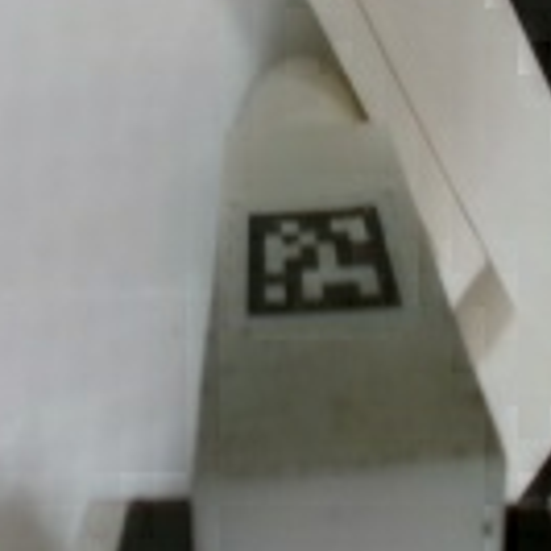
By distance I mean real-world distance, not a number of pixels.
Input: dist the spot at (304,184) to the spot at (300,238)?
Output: Approximately 0.4 inches.
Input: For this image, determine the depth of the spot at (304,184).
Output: Depth: 3.9 inches.
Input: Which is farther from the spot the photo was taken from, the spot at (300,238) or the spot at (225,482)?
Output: The spot at (300,238) is more distant.
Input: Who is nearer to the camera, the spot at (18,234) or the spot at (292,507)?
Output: The spot at (292,507) is closer to the camera.
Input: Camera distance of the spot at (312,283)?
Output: Somewhere near 3.2 inches.
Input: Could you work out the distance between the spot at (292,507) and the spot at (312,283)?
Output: ~0.9 inches
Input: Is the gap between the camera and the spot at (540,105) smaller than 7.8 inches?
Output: Yep.
